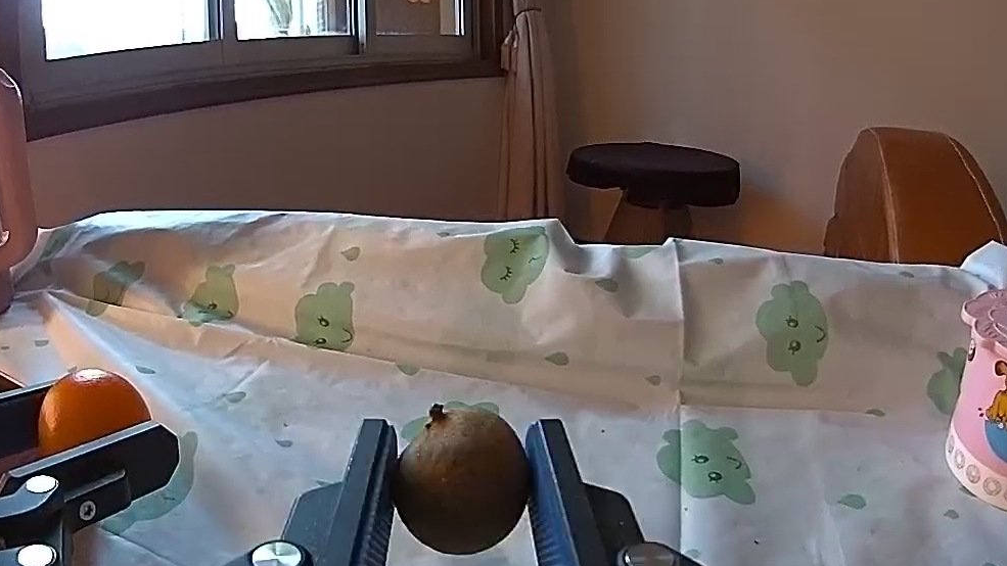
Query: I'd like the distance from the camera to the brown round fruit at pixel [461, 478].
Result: approximately 104 millimetres
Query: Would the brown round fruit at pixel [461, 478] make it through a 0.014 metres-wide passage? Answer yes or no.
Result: no
